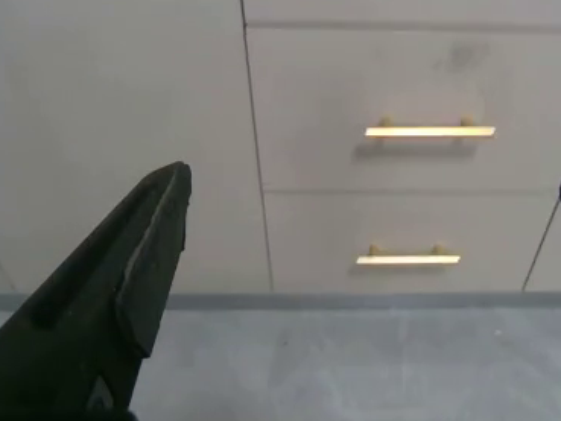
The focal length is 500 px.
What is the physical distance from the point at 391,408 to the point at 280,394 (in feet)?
0.57

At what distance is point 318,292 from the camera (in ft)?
2.74

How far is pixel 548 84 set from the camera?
21.75 inches

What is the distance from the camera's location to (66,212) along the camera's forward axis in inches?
28.79

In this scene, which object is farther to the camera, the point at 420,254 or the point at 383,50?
the point at 420,254

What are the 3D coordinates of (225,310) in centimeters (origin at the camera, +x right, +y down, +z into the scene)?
(-9.2, 17.5, 90.0)

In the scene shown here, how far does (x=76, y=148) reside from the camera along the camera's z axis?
0.65m

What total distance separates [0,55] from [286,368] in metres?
0.58

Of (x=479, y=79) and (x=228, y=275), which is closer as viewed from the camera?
(x=479, y=79)

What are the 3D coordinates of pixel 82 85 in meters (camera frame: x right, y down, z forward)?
(-0.220, -0.141, 0.592)

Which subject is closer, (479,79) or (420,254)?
(479,79)

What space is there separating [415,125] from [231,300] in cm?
46.1

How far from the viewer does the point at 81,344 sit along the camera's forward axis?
90 mm

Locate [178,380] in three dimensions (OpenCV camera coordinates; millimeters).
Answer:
(-154, 264, 812)

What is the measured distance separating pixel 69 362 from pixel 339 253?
691 millimetres

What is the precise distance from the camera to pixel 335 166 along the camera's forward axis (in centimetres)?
65.0

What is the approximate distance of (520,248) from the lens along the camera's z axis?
29.48 inches

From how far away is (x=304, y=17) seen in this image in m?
0.52

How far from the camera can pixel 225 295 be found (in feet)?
2.91

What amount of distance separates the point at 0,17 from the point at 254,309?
56.9 cm

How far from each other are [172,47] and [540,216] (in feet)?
1.81
